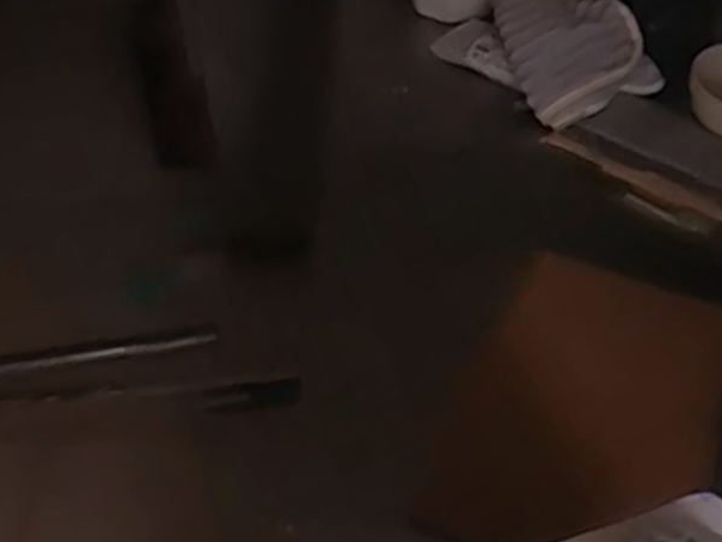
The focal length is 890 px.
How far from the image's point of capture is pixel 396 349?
138.6cm

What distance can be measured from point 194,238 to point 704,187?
47.96 inches

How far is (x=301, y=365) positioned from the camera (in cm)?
144.6

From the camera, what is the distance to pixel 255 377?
1.486 metres

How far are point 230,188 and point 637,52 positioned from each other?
3.434 ft

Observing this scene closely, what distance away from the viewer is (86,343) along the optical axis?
159.4cm

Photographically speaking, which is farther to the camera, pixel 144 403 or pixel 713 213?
pixel 144 403

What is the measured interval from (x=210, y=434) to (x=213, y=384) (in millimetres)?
93

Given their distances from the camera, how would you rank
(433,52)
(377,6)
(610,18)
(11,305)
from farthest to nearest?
(11,305)
(377,6)
(433,52)
(610,18)

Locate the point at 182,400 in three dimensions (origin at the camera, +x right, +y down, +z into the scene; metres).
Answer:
(-0.298, 0.216, 1.502)

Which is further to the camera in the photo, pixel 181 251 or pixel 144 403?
pixel 181 251

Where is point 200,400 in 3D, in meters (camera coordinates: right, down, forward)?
(-0.267, 0.215, 1.495)

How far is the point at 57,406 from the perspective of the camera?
150.3 cm

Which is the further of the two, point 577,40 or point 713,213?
point 577,40

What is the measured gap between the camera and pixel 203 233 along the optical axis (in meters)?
1.797

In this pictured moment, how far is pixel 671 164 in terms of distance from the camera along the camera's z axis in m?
0.808

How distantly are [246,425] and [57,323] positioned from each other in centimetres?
44.3

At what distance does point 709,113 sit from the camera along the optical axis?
0.829 meters

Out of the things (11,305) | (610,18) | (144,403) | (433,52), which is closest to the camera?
(610,18)

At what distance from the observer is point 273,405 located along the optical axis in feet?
4.766

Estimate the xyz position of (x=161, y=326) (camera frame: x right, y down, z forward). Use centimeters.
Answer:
(-35.4, 9.9, 161.1)

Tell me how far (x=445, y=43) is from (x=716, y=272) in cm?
36.2

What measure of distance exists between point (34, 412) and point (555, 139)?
1.032 meters
